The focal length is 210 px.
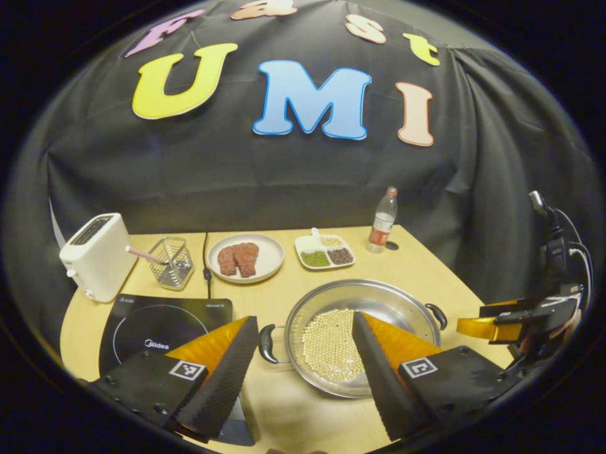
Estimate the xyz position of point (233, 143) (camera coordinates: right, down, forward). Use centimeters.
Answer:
(-21.2, -29.0, 54.1)

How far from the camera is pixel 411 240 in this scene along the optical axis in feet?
2.347

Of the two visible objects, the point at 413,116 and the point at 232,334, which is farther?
the point at 413,116

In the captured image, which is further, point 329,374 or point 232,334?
point 329,374

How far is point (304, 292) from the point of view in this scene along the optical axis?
466 millimetres

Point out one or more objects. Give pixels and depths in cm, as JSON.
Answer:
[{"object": "table", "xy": [421, 268], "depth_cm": 55.5}]

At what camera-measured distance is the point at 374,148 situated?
641 millimetres

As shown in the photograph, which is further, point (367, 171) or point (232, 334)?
point (367, 171)

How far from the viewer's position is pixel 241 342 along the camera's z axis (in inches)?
4.12

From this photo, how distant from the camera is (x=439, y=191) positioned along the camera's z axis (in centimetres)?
78.9

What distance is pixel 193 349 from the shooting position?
0.084 meters

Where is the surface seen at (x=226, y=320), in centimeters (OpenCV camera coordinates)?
(-14.1, 19.5, 31.5)

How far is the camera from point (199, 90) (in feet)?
1.363

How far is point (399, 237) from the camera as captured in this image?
0.733 metres

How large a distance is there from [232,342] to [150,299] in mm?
372

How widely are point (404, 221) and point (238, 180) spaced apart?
716 millimetres

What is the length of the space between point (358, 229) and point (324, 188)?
0.774ft

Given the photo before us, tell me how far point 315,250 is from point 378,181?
1.271 feet
